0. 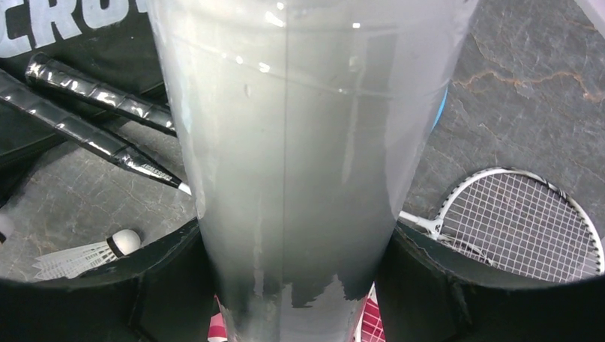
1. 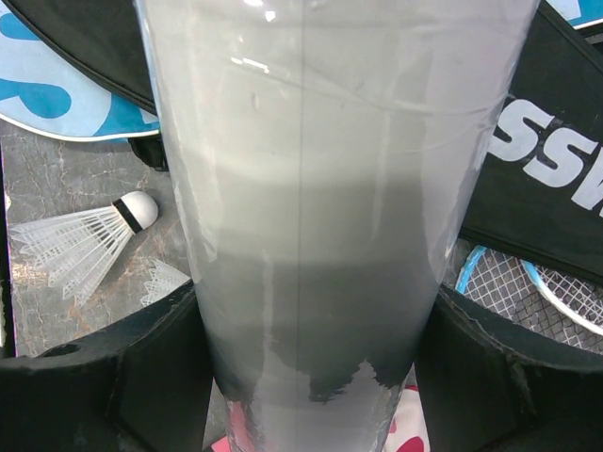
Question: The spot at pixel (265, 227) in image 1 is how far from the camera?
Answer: 66 millimeters

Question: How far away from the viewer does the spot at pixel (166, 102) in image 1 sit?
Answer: 63 millimeters

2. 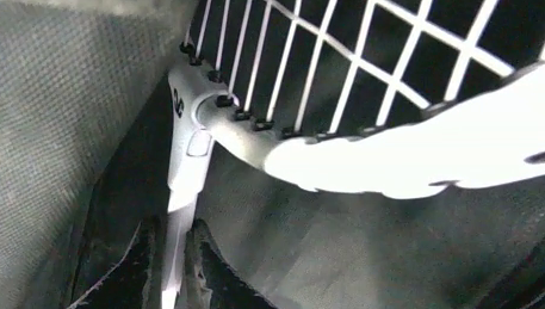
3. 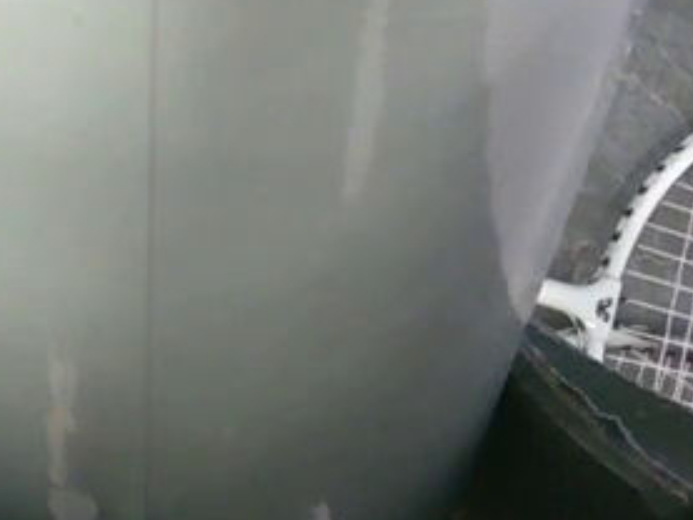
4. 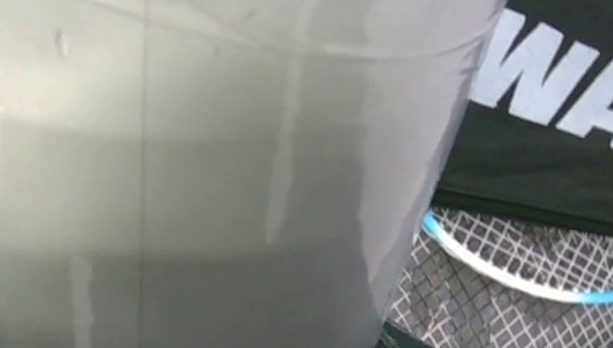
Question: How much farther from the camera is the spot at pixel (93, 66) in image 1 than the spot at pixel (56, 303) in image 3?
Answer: 176 millimeters

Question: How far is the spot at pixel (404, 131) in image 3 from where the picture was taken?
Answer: 66 millimeters

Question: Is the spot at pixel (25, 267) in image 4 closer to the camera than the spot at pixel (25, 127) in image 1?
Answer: yes

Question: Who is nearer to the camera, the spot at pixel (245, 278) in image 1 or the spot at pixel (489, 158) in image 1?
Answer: the spot at pixel (245, 278) in image 1

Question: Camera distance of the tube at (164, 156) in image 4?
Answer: 59 millimeters

